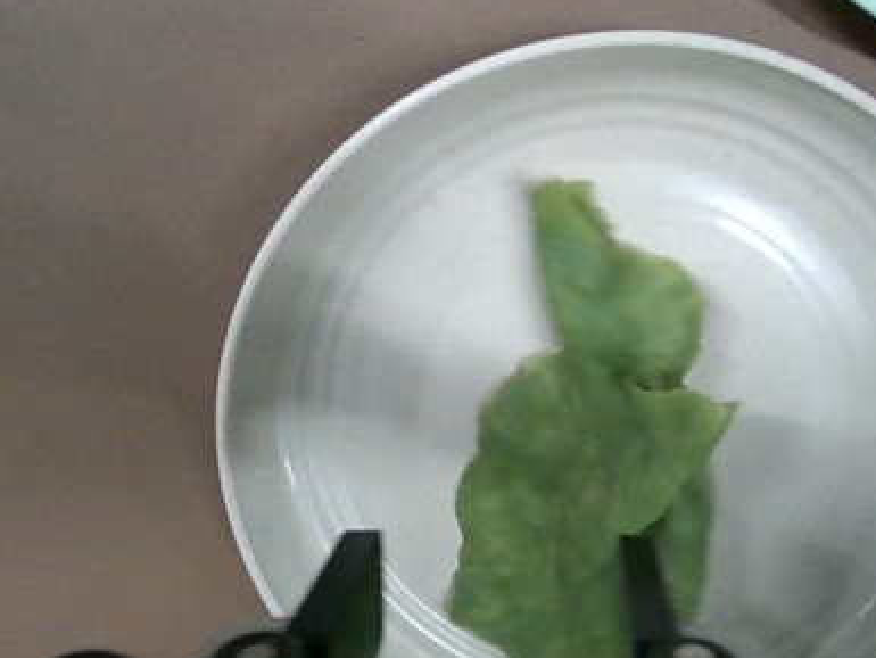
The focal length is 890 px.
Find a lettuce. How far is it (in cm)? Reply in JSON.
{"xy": [583, 449], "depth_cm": 20.9}
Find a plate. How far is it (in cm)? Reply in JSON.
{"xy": [854, 335], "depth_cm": 21.8}
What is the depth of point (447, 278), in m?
0.217
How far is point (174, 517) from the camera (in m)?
0.241
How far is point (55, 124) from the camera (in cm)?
21.8
